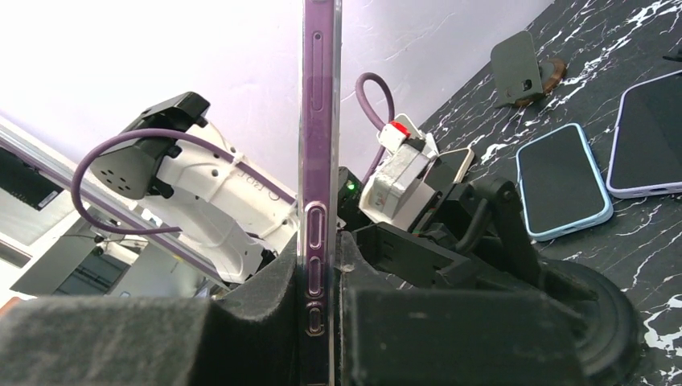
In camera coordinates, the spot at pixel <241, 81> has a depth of 73 centimetres.
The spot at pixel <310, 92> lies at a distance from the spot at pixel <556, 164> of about 39 centimetres.
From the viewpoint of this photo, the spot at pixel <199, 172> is 34 centimetres away.
